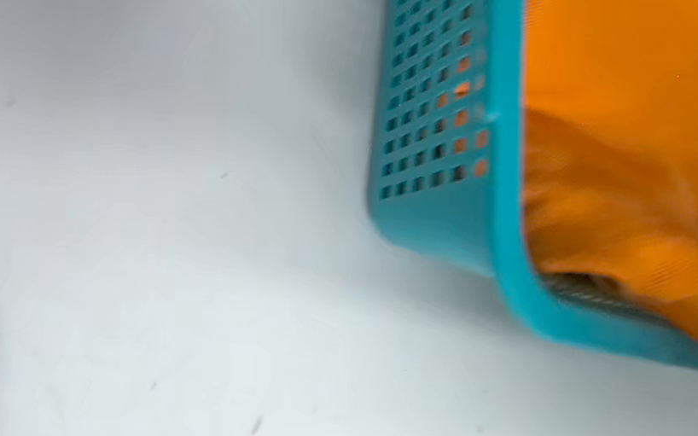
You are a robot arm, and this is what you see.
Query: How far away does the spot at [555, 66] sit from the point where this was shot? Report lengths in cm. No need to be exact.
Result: About 30 centimetres
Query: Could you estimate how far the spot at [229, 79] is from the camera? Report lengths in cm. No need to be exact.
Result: About 25 centimetres
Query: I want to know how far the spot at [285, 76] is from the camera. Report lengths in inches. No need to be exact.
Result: About 11 inches
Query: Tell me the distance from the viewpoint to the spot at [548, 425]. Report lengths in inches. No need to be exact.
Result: About 15 inches
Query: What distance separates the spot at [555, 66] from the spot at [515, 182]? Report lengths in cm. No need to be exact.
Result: About 12 centimetres
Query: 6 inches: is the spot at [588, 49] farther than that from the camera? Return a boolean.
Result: True
